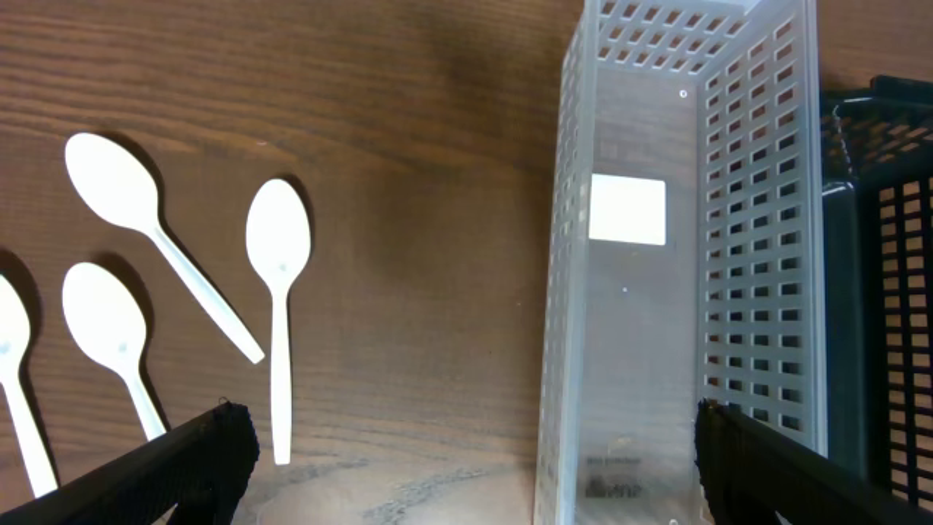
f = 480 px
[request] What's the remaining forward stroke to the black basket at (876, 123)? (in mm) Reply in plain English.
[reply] The along-axis distance from the fingertips to the black basket at (876, 123) works out to 230 millimeters.
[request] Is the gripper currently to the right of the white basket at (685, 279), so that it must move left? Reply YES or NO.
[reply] NO.
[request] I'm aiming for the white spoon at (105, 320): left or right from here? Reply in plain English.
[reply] To reach the white spoon at (105, 320), the hand has to go left.
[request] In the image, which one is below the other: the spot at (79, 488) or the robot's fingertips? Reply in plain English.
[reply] In the image, the spot at (79, 488) is below the robot's fingertips.
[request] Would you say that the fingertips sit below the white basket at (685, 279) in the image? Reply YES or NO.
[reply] YES.
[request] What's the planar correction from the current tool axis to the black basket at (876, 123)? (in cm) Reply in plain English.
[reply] Aligning the claw with the black basket at (876, 123) in gripper coordinates takes 25 centimeters to the right and 2 centimeters up.
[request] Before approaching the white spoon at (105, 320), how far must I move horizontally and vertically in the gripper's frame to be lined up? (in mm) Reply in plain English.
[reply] The sideways and vertical offset from the gripper's axis to the white spoon at (105, 320) is 212 millimeters to the left and 79 millimeters down.
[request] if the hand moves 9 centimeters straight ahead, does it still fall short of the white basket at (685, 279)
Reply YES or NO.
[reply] YES.
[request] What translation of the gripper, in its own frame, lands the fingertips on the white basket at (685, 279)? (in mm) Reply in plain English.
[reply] In the gripper frame, the offset from the fingertips to the white basket at (685, 279) is 148 millimeters to the right, 80 millimeters down and 214 millimeters forward.
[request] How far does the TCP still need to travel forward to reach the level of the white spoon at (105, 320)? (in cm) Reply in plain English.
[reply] The white spoon at (105, 320) lies ahead of the gripper tips, along the gripper axis, by 16 centimeters.
